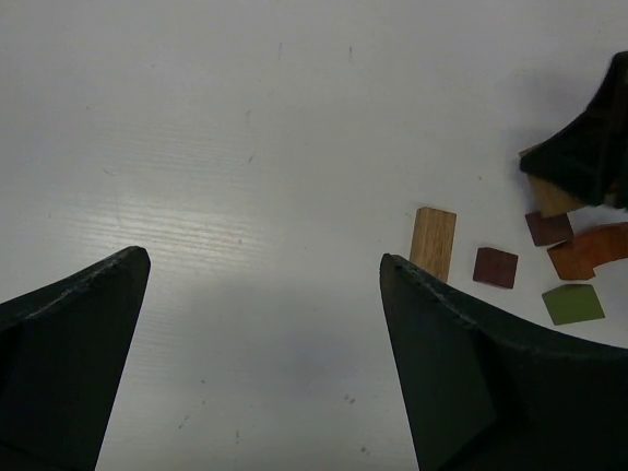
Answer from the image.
Filling the blank in 'the dark block near <495, 266> is to the ___ of the orange arch block near <600, 246>', which word makes it false, right or left?
right
If the dark block near <495, 266> started tipping sideways toward the orange arch block near <600, 246>, which side of the dark block near <495, 266>, right or left as the camera sees it, would need a brace?
right
